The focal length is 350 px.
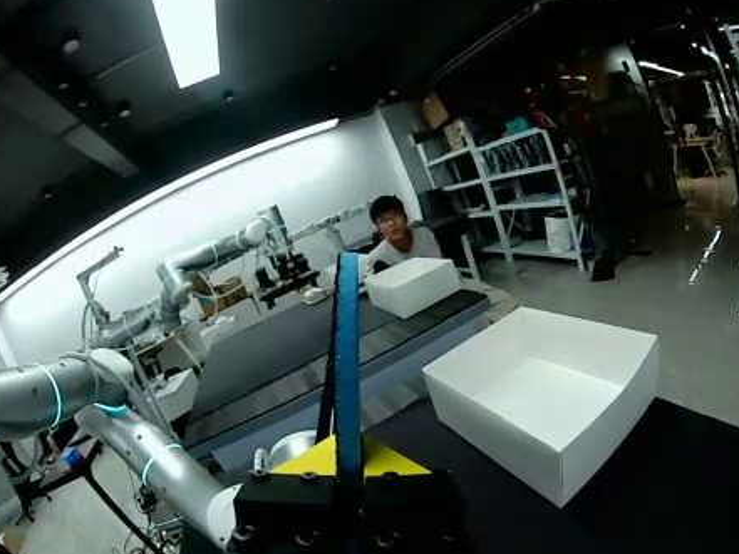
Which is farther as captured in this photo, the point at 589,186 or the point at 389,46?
the point at 389,46

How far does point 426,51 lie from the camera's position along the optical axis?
11.732 ft

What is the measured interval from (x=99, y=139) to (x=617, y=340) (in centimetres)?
390.2

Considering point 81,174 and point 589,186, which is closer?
point 589,186

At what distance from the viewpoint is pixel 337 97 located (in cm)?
459.5

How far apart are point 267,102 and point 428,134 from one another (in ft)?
7.662

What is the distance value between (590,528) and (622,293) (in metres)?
2.641

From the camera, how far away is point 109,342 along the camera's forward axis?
135.0cm

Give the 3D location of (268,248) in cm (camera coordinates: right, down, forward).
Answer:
(-44.1, -13.0, 151.1)

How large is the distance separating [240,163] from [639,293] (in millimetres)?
4683

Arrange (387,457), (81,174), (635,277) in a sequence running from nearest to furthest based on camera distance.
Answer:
(387,457) → (635,277) → (81,174)

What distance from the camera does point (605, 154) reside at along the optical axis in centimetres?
318.3

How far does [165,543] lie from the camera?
131.5cm

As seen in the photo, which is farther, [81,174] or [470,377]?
[81,174]

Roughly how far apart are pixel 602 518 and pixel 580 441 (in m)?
0.142

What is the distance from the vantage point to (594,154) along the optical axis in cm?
292.8

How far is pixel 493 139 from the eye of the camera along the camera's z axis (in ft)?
11.412

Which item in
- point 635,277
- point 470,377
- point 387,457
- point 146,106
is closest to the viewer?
point 387,457

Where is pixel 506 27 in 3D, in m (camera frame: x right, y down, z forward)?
(1.544, -2.806, 2.977)

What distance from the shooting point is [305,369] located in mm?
1300

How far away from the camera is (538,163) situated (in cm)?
305.0

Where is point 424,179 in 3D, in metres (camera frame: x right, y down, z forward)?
(0.803, -1.412, 4.936)

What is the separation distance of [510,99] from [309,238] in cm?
276.5
